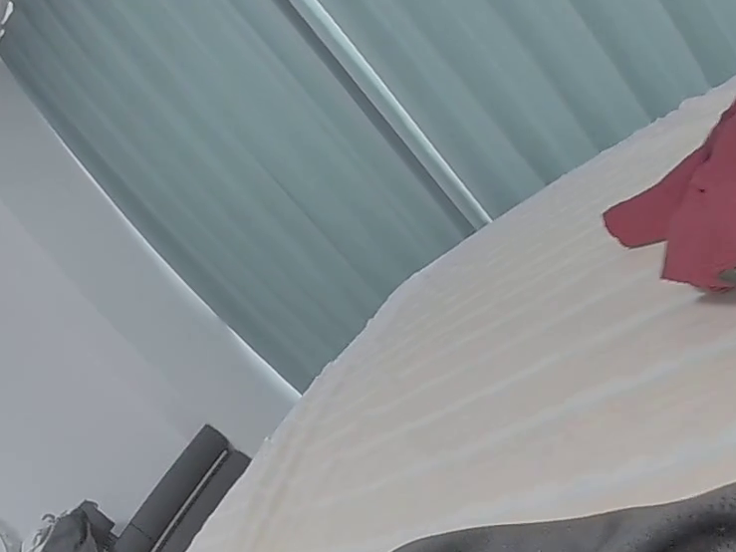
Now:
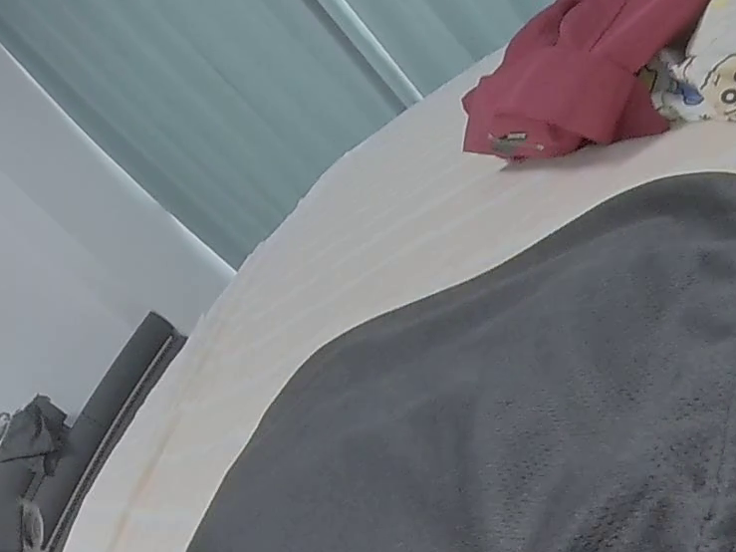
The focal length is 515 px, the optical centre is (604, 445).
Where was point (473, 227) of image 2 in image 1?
[702, 378]
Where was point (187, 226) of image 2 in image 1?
[247, 341]
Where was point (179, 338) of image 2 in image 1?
[238, 456]
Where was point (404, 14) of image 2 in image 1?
[472, 134]
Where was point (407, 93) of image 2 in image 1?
[476, 215]
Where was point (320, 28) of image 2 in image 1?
[386, 147]
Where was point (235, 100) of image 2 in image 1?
[299, 217]
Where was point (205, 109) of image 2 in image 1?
[269, 225]
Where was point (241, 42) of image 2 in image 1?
[306, 159]
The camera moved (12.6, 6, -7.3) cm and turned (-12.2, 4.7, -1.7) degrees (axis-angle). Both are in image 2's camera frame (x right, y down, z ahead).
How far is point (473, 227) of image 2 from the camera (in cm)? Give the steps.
Match in image 1: (702, 378)
Lens distortion: too large to triangulate
Depth: about 34.4 cm
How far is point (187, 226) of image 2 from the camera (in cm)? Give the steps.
Match in image 1: (247, 341)
Lens distortion: too large to triangulate
Depth: about 202.5 cm
